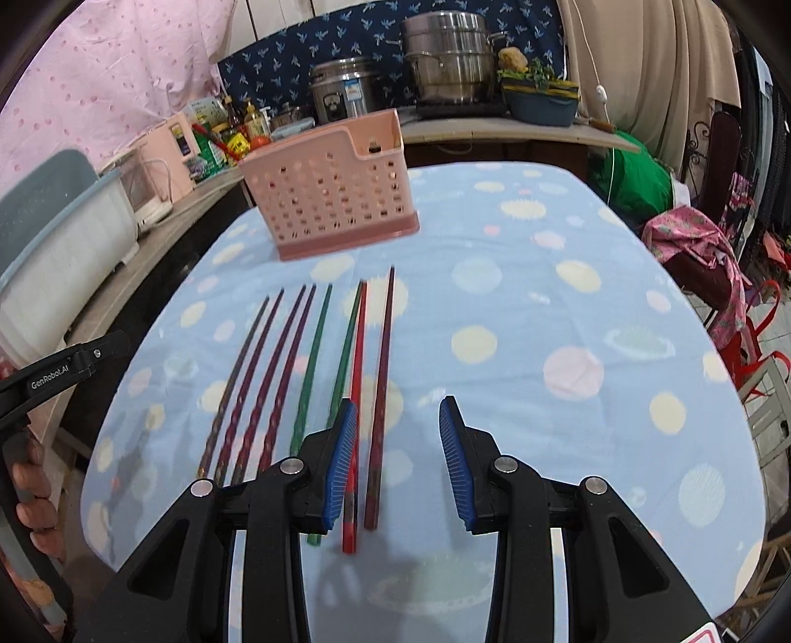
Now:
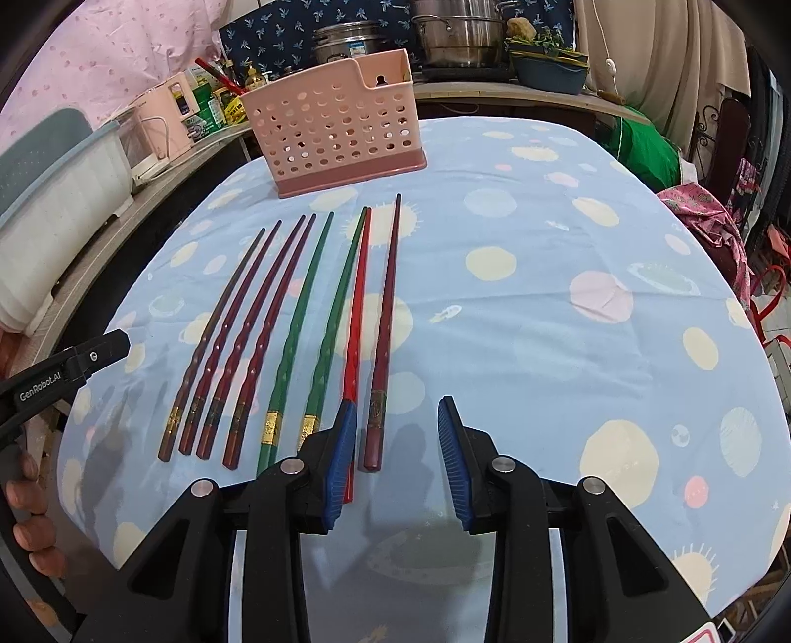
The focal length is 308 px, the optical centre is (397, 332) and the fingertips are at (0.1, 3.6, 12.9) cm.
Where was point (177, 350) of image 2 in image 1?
[196, 417]
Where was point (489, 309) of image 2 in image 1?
[470, 392]
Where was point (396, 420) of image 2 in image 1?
[389, 490]
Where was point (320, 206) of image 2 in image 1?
[320, 276]
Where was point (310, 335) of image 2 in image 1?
[315, 415]
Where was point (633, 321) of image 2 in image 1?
[602, 395]
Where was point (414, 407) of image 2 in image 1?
[404, 479]
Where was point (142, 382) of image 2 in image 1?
[164, 440]
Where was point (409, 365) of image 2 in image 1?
[400, 444]
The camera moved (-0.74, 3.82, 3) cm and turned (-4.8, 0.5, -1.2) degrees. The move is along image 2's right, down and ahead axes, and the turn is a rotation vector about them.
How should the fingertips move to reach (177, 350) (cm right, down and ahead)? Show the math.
In image 1: (196, 417)
Lens distortion: too large to triangulate
Estimated depth ~ 20.2 cm
Right of the camera ~ -17.8 cm
Down from the camera ~ 1.5 cm
Offset = (right, down, depth) - fingertips = (-17.8, 1.5, 20.2) - (0.1, 3.6, 12.9) = (-17.9, -2.1, 7.3) cm
Between the fingers? no
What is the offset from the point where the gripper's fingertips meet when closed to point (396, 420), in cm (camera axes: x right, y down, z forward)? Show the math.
In image 1: (389, 490)
Lens distortion: too large to triangulate
Estimated depth ~ 14.5 cm
Right of the camera = (x - centre x) * depth / focal length = (396 - 397) * 14.5 / 308 = 0.0 cm
Down from the camera = (y - centre y) * depth / focal length = (420 - 332) * 14.5 / 308 = 4.1 cm
Offset = (right, down, depth) - fingertips = (0.0, 4.1, 14.5) - (0.1, 3.6, 12.9) = (-0.1, 0.5, 1.6) cm
Between the fingers? maybe
